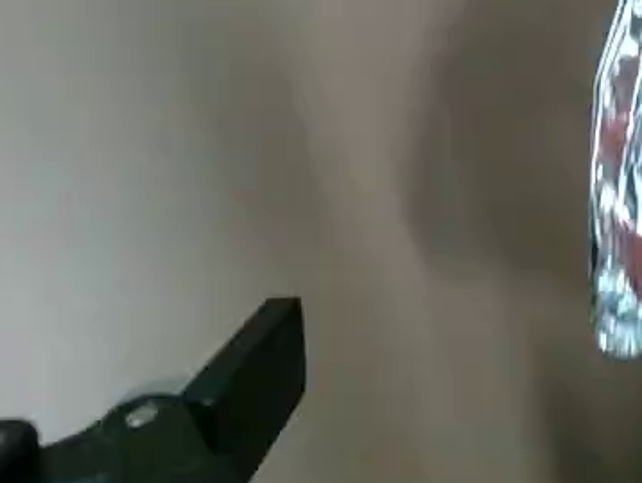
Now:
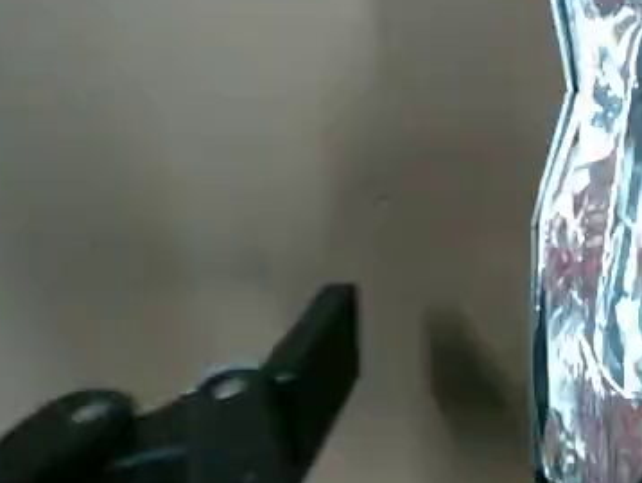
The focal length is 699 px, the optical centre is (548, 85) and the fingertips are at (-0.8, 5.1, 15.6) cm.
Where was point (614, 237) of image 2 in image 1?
[636, 116]
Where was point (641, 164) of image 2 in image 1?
out of view
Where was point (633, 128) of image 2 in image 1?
out of view
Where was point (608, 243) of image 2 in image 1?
[632, 120]
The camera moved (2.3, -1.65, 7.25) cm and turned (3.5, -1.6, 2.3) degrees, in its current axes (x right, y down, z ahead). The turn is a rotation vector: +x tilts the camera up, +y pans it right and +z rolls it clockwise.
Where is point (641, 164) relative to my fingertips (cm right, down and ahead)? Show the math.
Match in image 1: out of view, so can't triangulate
Depth ≈ 14.4 cm
Right of the camera = (x - centre x) * depth / focal length = (641 - 548) * 14.4 / 699 = 1.9 cm
Down from the camera = (y - centre y) * depth / focal length = (164 - 85) * 14.4 / 699 = 1.6 cm
Offset = (right, down, depth) - fingertips = (1.9, 1.6, 14.4) - (-0.8, 5.1, 15.6) = (2.7, -3.5, -1.2) cm
Between the fingers? no
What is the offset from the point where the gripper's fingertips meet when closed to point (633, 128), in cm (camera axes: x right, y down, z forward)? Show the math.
Match in image 1: out of view, so can't triangulate
Depth ≈ 14.3 cm
Right of the camera = (x - centre x) * depth / focal length = (633 - 548) * 14.3 / 699 = 1.7 cm
Down from the camera = (y - centre y) * depth / focal length = (128 - 85) * 14.3 / 699 = 0.9 cm
Offset = (right, down, depth) - fingertips = (1.7, 0.9, 14.3) - (-0.8, 5.1, 15.6) = (2.5, -4.2, -1.3) cm
Between the fingers? no
